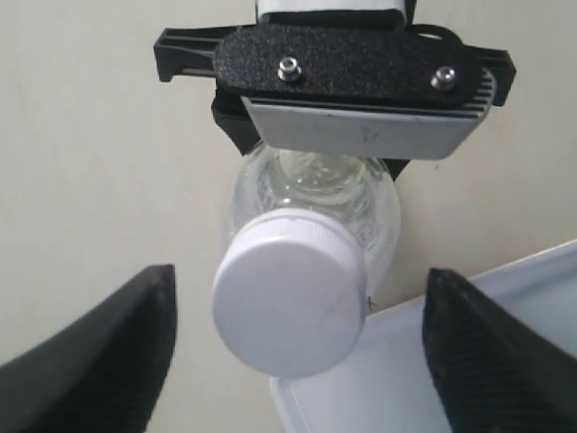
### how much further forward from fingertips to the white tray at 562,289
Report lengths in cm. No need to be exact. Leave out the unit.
17

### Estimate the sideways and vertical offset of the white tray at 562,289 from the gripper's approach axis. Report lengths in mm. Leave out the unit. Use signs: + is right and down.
[165, 107]

